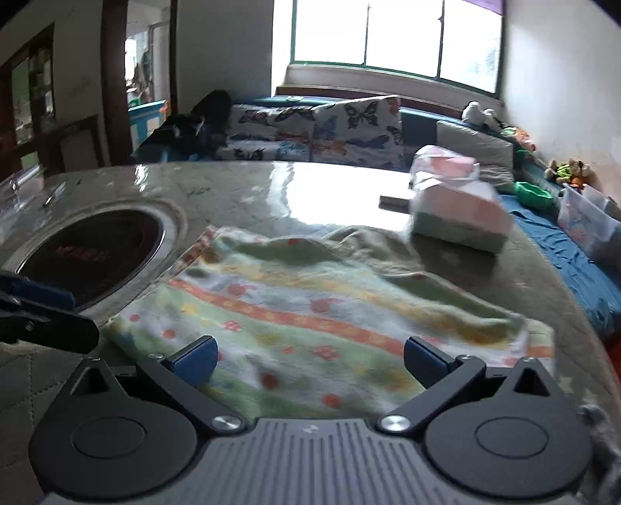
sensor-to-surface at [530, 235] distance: 104 cm
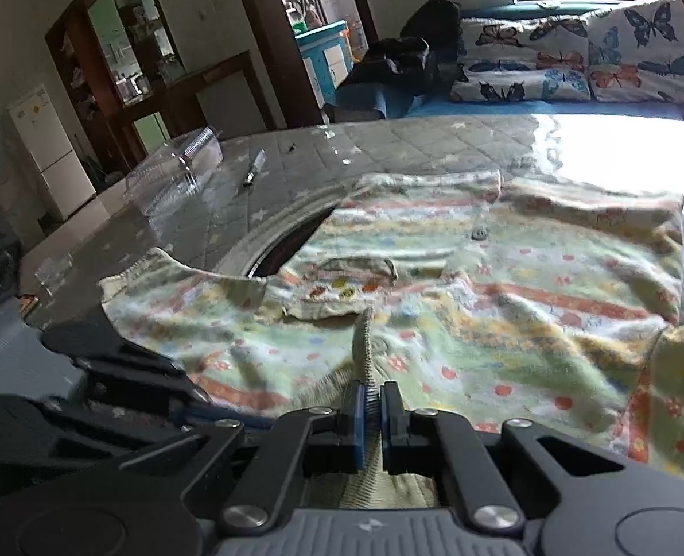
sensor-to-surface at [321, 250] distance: 40 cm
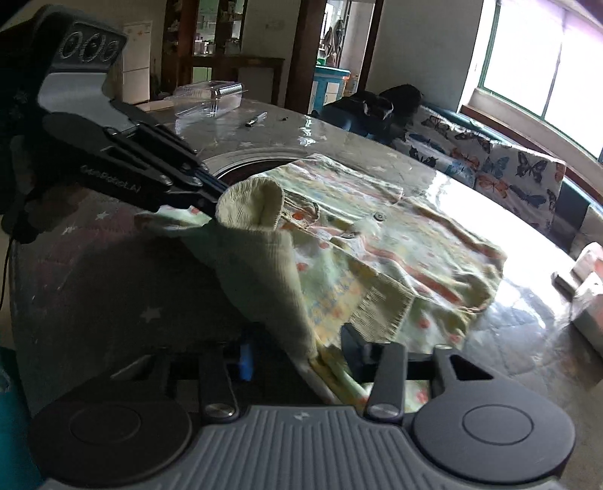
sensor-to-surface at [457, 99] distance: 155 cm
